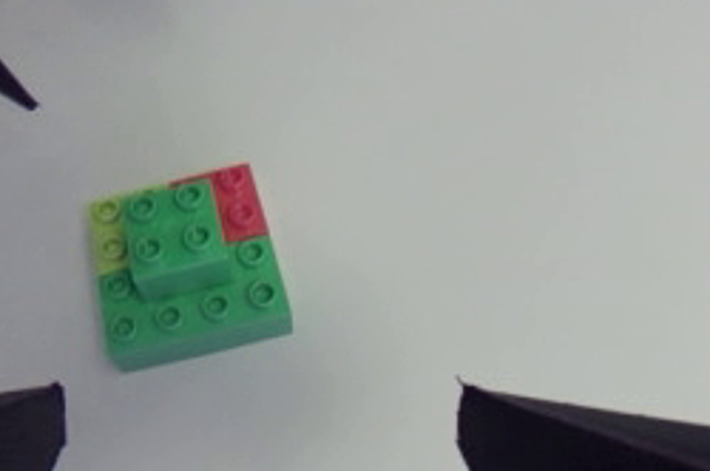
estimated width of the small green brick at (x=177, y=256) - 3.2 cm.
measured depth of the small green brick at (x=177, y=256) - 20.6 cm.
